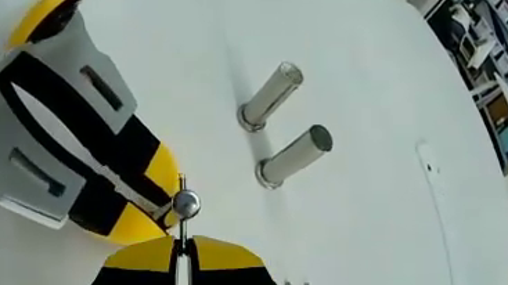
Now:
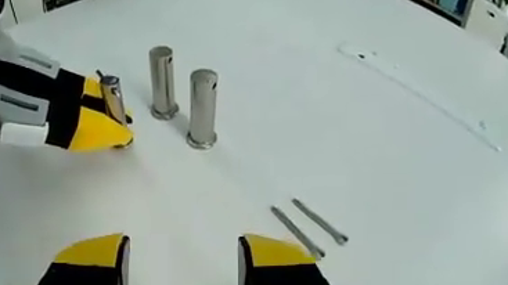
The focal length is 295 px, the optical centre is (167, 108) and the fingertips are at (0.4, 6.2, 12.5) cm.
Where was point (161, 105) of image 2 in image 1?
[253, 114]
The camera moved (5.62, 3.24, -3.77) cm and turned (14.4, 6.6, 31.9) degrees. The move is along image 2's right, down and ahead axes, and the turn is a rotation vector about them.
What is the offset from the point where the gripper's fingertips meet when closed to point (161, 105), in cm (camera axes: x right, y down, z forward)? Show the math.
In image 1: (253, 114)
Lens distortion: small
Without the rotation = (253, 114) rotated by (-14.4, -6.6, -31.9) degrees = (230, 147)
Disparity in x = 230 - 161 = 69 px
Pixels from centre = 230 - 167 = 63 px
Depth = (focal length × move right - pixels from centre × move ahead) / disparity = (295 × 5.62 - 63 × (-3.77)) / 69 = (1657.9 - (-237.51)) / 69 = 1895.41 / 69 = 27.5 cm
Right of the camera = (x - centre x) × depth / focal length = (161 - 167) × 27.5 / 295 = -0.6 cm
Down from the camera = (y - centre y) × depth / focal length = (105 - 108) × 27.5 / 295 = -0.3 cm
From the fingertips = (right, down, depth) - fingertips = (-0.6, -0.3, 27.5) - (0.4, 6.2, 12.5) = (-1.0, -6.5, 15.0) cm
Would the fingertips close on that exact spot? no
